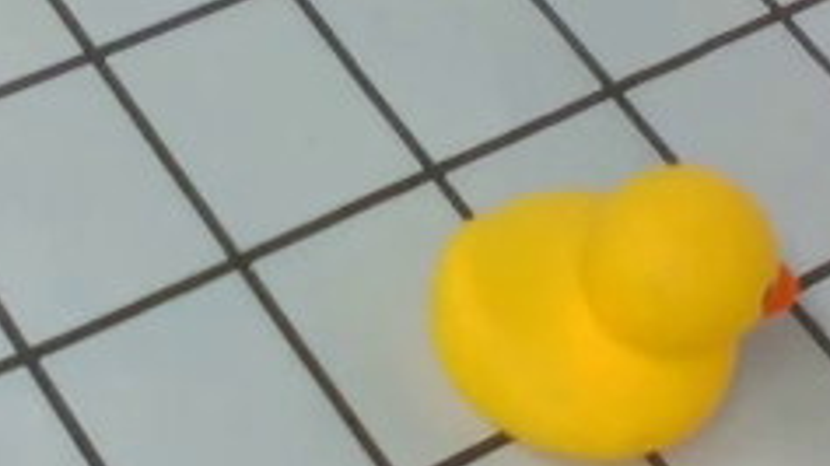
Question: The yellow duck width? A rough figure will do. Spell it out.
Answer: Five centimetres.

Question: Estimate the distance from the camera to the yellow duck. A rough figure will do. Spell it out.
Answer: Thirty-three centimetres.

